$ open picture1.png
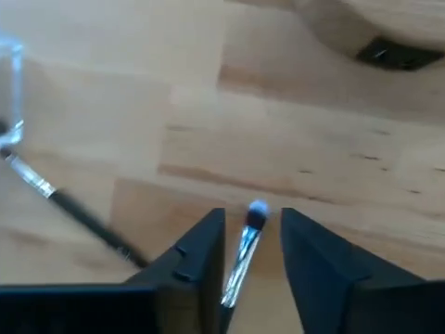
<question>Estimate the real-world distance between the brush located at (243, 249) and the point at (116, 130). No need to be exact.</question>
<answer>~3 inches</answer>
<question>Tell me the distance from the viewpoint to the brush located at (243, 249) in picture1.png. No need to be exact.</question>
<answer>~6 inches</answer>
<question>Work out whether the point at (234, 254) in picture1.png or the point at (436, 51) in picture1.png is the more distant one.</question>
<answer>the point at (234, 254) in picture1.png</answer>
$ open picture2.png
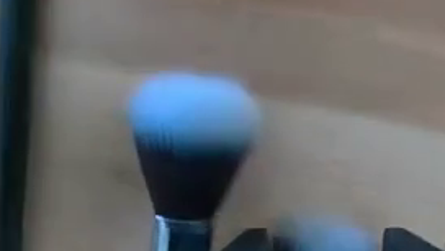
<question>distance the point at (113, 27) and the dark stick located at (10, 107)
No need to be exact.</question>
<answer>~1 inch</answer>
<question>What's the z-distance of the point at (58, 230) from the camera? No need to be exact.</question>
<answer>~4 inches</answer>
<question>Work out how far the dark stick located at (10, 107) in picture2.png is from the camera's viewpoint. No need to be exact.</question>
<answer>~4 inches</answer>
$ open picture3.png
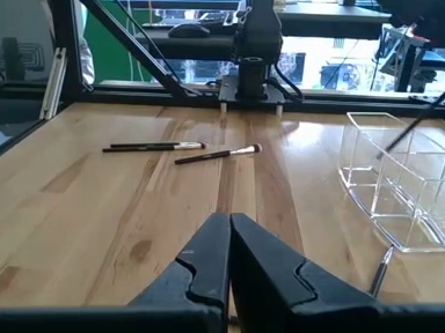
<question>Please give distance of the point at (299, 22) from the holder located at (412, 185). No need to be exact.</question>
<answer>~29 inches</answer>
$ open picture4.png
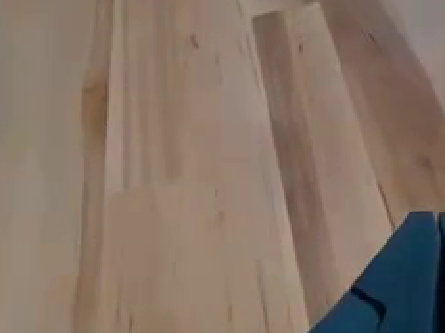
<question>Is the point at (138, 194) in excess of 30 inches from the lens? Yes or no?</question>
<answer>no</answer>
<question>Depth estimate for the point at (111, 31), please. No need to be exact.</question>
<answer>~16 inches</answer>
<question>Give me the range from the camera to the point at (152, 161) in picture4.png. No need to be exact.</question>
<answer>~13 inches</answer>
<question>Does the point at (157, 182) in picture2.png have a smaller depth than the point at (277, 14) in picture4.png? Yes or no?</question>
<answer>yes</answer>
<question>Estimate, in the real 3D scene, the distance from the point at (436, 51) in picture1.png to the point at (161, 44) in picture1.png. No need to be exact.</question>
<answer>~5 inches</answer>
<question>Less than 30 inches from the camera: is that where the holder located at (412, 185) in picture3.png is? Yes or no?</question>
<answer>yes</answer>
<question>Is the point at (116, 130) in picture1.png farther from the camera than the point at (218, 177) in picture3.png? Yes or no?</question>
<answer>no</answer>
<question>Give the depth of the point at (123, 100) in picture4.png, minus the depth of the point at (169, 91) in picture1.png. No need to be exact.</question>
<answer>9 inches</answer>
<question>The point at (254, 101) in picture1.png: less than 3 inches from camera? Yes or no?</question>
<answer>no</answer>
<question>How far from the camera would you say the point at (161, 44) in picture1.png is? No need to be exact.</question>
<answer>~6 inches</answer>
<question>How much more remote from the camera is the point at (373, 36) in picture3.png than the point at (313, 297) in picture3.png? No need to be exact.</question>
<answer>~41 inches</answer>
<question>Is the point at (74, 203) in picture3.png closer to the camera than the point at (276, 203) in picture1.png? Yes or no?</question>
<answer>no</answer>
